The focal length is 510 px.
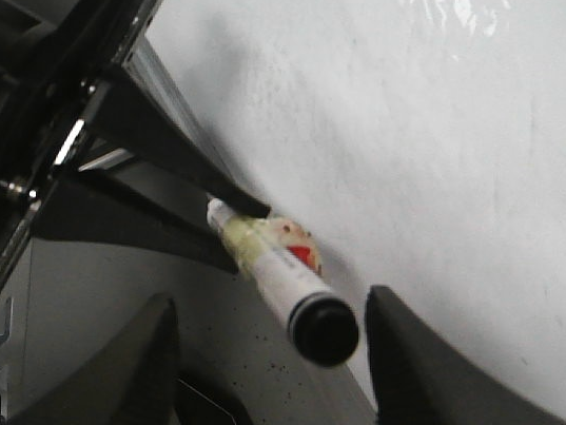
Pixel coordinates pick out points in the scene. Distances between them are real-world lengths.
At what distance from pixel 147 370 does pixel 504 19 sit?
165 mm

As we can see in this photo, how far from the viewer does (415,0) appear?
202mm

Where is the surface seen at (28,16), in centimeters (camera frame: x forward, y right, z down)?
(16.4, -8.3, -6.4)

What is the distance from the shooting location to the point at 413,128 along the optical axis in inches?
8.16

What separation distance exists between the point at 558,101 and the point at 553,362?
3.41 inches

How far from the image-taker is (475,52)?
18.8 cm

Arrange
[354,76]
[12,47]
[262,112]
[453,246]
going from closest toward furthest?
[12,47], [453,246], [354,76], [262,112]

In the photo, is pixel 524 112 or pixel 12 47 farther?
pixel 524 112

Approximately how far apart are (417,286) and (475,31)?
10.0cm

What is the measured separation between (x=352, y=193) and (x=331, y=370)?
8.1 centimetres

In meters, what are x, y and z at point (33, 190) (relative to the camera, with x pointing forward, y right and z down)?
(0.163, -0.080, -0.007)

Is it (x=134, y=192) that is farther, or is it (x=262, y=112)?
(x=262, y=112)

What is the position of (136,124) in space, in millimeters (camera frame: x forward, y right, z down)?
(166, -48, -29)

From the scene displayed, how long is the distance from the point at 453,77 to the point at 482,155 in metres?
0.031

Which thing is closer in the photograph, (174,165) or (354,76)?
(174,165)

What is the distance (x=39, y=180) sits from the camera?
6.41 inches

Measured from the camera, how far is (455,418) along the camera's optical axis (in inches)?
2.60

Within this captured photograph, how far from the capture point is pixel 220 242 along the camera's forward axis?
183 mm

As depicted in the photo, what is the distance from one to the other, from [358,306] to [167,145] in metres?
0.115

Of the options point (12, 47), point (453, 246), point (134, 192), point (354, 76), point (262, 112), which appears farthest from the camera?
point (262, 112)

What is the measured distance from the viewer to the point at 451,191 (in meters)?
0.198

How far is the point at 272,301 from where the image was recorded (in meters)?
0.127

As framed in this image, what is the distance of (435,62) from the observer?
0.652 feet
